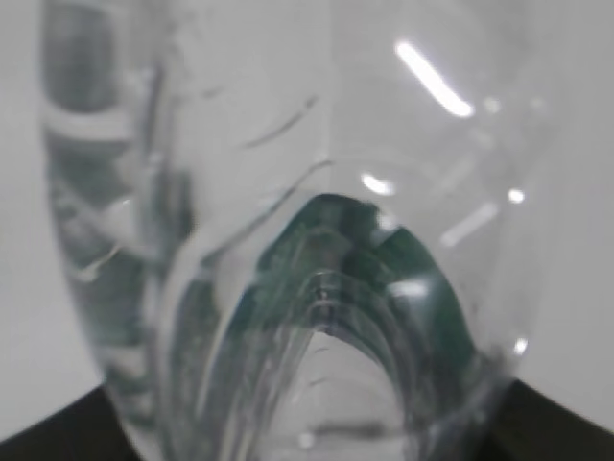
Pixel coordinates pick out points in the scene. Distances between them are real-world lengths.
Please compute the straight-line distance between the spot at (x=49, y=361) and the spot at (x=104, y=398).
About 28.4 cm
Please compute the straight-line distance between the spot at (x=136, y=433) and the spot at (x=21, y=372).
About 27.8 cm
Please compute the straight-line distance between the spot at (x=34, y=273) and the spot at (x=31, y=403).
About 8.8 cm
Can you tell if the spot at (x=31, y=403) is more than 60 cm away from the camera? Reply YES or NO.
NO
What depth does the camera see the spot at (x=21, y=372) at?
About 29.0 cm
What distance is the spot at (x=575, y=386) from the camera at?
About 25.5 cm
